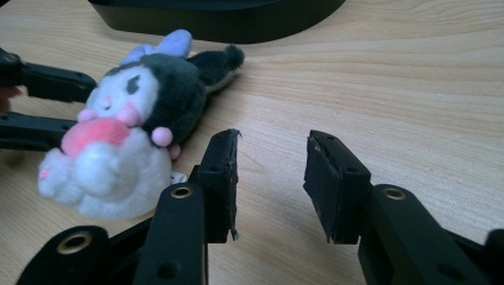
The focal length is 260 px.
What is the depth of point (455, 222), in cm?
10.6
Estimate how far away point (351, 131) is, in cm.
14.1
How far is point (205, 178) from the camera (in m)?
0.074
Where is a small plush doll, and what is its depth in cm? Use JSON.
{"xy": [106, 175], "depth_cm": 10.3}
